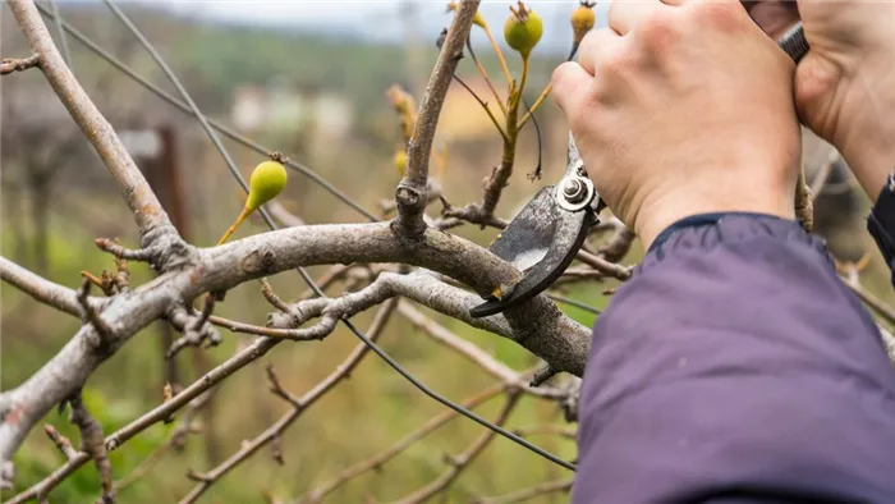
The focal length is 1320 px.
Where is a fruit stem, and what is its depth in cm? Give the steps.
Position in the image: (499, 54)
Opposite edges: (485, 26), (510, 81)
Size in the image = sqrt((510 - 485)^2 + (81 - 26)^2) = 60 px
True size ≈ 3.2 cm
Depth = focal length * true size / size in the image = 1320 * 3.2 / 60 = 70.4 cm
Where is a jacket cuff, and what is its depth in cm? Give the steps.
Position in the image: (728, 233)
Opposite edges: (651, 246), (822, 238)
Size in the image = sqrt((822 - 651)^2 + (246 - 238)^2) = 171 px
True size ≈ 6.6 cm
Depth = focal length * true size / size in the image = 1320 * 6.6 / 171 = 50.9 cm
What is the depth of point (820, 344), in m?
0.475
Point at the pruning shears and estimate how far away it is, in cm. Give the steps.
Position in the image: (564, 221)
Opposite edges: (469, 311), (799, 22)
Size in the image = sqrt((799 - 469)^2 + (311 - 22)^2) = 439 px
True size ≈ 20.7 cm
Depth = focal length * true size / size in the image = 1320 * 20.7 / 439 = 62.2 cm
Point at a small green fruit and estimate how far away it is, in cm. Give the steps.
Position in the image: (261, 188)
Opposite edges: (219, 244), (283, 157)
Size in the image = sqrt((283 - 219)^2 + (244 - 157)^2) = 108 px
True size ≈ 5.0 cm
Depth = focal length * true size / size in the image = 1320 * 5.0 / 108 = 61.1 cm
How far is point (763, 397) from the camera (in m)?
0.465
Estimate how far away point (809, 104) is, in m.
0.562
